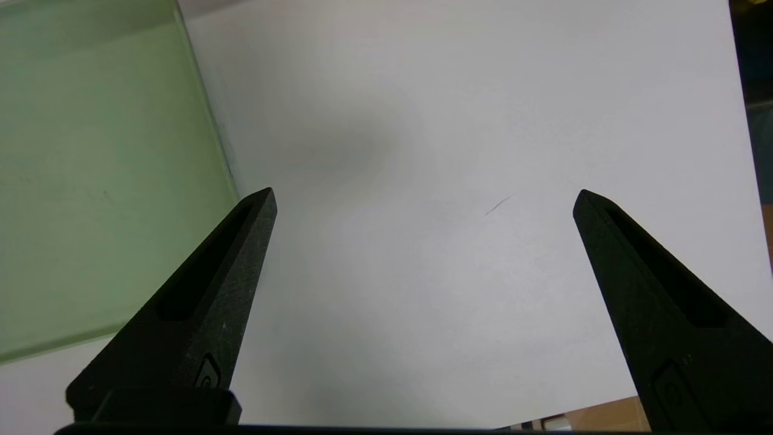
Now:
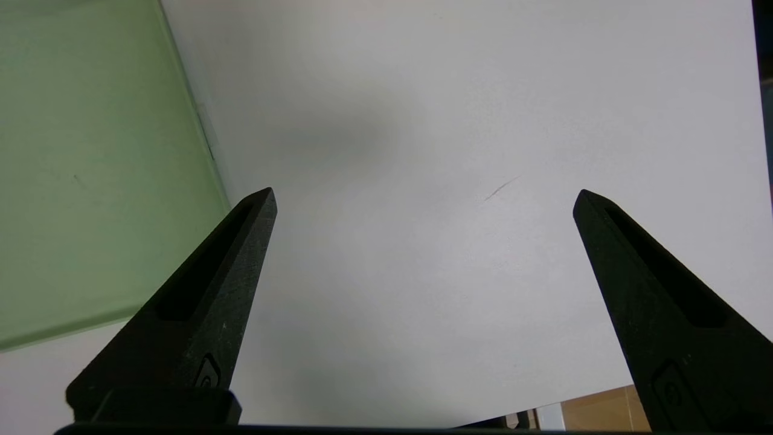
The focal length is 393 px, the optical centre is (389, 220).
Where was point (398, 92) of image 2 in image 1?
[402, 108]
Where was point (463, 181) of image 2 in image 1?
[465, 193]
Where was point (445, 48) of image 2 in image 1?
[447, 65]
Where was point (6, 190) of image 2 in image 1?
[28, 201]
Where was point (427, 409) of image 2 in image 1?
[430, 420]
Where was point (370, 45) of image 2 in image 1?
[375, 63]
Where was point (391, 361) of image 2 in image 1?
[395, 371]
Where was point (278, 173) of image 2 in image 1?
[285, 184]
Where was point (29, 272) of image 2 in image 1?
[45, 280]
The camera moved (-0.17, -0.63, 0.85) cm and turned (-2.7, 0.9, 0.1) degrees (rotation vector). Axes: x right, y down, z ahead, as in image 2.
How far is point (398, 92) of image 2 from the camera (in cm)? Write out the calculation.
Same point in image 1: (402, 108)
Lens distortion: small
Corrected for the turn = (402, 108) rotated by (2.7, -0.9, -0.1) degrees = (396, 88)
Parallax in y = 88 - 92 = -4 px, too small to triangulate
Depth: about 28.7 cm
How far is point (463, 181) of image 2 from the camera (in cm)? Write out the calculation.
Same point in image 1: (465, 193)
Lens distortion: small
Corrected for the turn = (465, 193) rotated by (2.7, -0.9, -0.1) degrees = (459, 174)
Parallax in y = 174 - 181 = -7 px, too small to triangulate
Depth: about 29.8 cm
